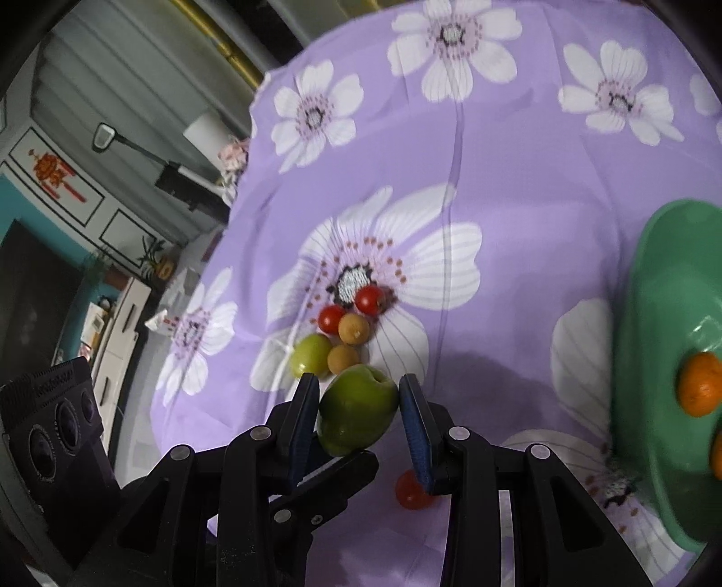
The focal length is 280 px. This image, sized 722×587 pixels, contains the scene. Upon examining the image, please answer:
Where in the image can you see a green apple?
[358,413]

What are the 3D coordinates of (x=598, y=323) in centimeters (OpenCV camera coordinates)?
(14.1, 0.8, 12.0)

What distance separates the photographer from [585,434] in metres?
0.101

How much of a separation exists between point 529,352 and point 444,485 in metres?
0.126

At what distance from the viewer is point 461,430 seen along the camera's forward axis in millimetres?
78

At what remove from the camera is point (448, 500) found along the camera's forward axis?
0.138 m

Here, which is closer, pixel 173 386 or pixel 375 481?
pixel 375 481

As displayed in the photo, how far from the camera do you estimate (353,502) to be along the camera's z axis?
6.43 inches

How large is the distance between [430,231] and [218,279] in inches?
14.29

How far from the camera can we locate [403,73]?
13.50 inches

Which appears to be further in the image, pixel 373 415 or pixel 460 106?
pixel 460 106

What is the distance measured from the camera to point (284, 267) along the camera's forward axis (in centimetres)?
33.9

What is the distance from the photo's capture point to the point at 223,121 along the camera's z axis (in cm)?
89.4

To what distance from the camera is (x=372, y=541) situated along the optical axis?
137 mm

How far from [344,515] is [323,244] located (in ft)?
0.843

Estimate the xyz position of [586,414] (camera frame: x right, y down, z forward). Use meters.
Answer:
(0.123, 0.057, 0.106)

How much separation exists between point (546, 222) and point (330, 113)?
1.555ft

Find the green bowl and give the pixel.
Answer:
[650,361]

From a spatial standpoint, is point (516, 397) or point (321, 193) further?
point (321, 193)
